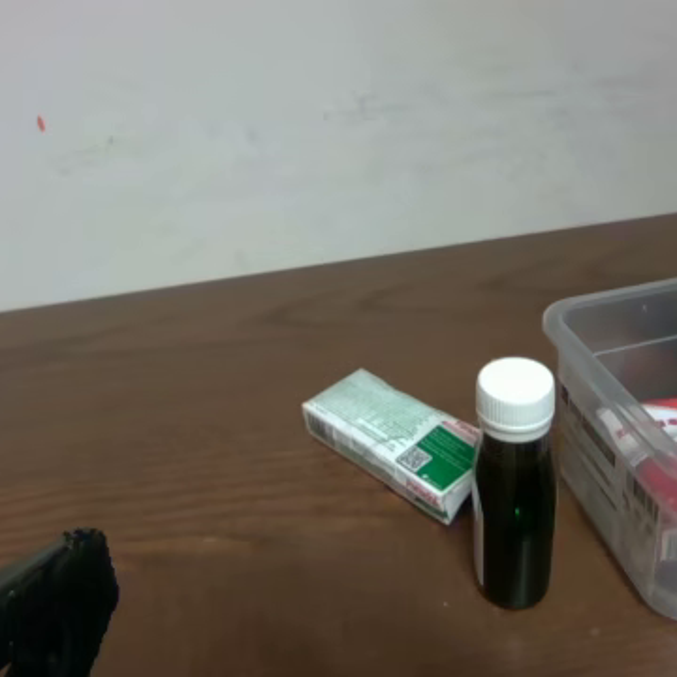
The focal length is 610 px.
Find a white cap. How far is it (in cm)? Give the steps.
Position in the image: (516, 384)
Edges: (515, 358), (515, 440)
Apparent size = 440 - 358 = 82 px
Real size: about 3.2 cm
Distance from the camera = focal length * real size / apparent size = 610 * 3.2 / 82 = 23.8 cm
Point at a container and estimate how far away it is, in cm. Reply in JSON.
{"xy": [666, 339], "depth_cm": 33.1}
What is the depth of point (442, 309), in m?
0.518
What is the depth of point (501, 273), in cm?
56.8
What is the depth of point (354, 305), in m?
0.541
